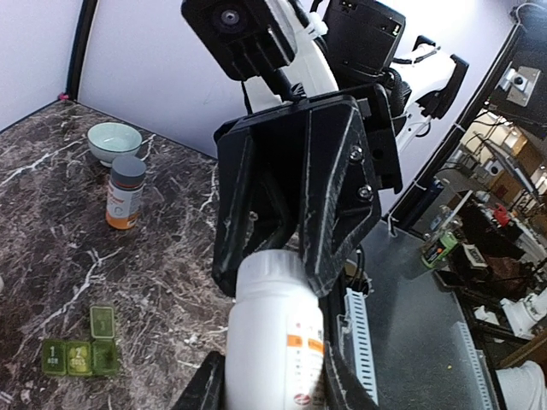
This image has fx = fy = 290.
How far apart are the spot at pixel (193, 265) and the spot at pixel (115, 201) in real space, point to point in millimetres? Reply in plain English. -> About 153 mm apart.
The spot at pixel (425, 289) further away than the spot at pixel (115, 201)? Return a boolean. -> True
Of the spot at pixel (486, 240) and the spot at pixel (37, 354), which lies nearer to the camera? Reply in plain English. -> Looks like the spot at pixel (37, 354).
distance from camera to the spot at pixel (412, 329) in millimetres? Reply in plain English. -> Maybe 523 mm.
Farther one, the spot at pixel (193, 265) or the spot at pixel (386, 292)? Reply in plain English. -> Looks like the spot at pixel (386, 292).
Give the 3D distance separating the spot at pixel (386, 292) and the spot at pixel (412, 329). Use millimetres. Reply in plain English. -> It's about 100 mm.
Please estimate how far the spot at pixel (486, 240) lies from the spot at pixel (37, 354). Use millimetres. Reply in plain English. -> Roughly 3799 mm in a straight line.
